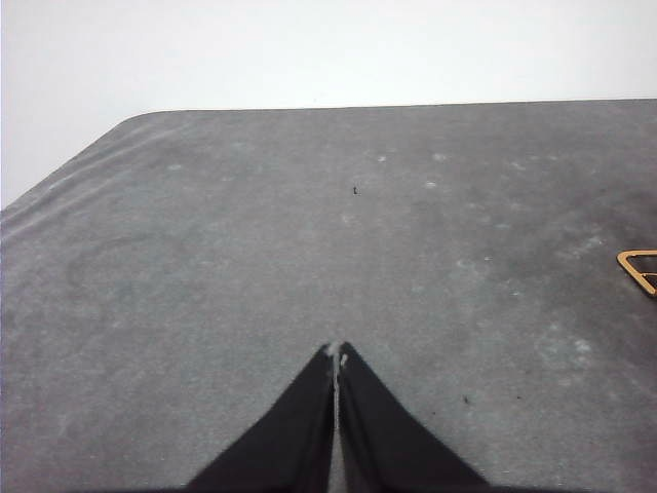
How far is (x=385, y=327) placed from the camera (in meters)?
0.30

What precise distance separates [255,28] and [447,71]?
27.9cm

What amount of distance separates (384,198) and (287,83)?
33.2 centimetres

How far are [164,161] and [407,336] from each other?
400mm

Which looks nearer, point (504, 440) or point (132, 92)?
point (504, 440)

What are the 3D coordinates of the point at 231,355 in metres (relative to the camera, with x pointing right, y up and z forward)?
(-0.065, -0.068, 0.289)

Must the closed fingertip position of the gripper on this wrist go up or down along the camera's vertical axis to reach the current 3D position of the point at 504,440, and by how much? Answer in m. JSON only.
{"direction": "down", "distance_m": 0.066}

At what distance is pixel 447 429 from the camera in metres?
0.24

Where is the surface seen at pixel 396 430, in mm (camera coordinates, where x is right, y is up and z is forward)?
(10, -32, 80)

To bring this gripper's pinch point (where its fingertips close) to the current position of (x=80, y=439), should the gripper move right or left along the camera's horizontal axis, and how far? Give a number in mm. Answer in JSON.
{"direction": "left", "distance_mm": 135}

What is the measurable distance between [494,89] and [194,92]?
44.7cm

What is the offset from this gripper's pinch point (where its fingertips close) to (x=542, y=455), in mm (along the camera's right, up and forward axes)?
(98, -71, 102)

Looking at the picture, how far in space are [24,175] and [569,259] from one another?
2.766 feet

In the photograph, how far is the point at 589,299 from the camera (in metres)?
0.32

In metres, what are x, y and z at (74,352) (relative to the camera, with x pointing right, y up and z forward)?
(-0.167, -0.067, 0.298)

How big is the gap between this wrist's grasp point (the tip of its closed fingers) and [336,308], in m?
0.20

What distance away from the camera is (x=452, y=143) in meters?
0.57

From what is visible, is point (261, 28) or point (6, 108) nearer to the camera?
point (261, 28)

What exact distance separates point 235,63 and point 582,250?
0.54 meters

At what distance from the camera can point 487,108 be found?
0.67 meters

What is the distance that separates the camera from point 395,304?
1.056ft

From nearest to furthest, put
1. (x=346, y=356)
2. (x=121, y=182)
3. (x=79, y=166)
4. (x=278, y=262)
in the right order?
(x=346, y=356), (x=278, y=262), (x=121, y=182), (x=79, y=166)

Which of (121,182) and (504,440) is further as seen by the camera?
(121,182)

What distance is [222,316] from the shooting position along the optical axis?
32.1cm

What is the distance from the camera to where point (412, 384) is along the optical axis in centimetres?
26.4

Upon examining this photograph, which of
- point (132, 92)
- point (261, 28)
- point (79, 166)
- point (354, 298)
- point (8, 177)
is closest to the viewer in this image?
point (354, 298)

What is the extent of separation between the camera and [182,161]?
56.0cm
